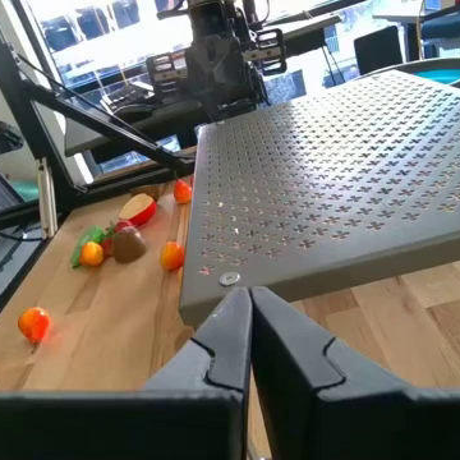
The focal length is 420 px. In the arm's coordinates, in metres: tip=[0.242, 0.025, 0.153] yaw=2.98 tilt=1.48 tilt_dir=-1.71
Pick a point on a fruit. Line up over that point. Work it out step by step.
Fruit: at (171, 260)
Going straight down, the gripper lands at: (286, 389)
Gap right in the picture ≈ -0.111 m
Gap up in the picture ≈ 0.322 m
Picture right, in the arm's axes = (cos(yaw), sin(yaw)) = (cos(2.98), sin(2.98)) = (-0.987, 0.161)
Picture up, in the arm's axes = (-sin(yaw), cos(yaw)) = (-0.161, -0.987)
Move = gap right × picture right + gap up × picture up = -0.111 × (-0.987, 0.161) + 0.322 × (-0.161, -0.987) = (0.058, -0.336) m
Target = tip + move = (0.242, 0.025) + (0.058, -0.336) = (0.300, -0.311) m
Distance to move = √(0.058² + (-0.336)²) = 0.341 m
Lined up before moving (within 0.02 m)? 0.341 ≥ 0.02, so no
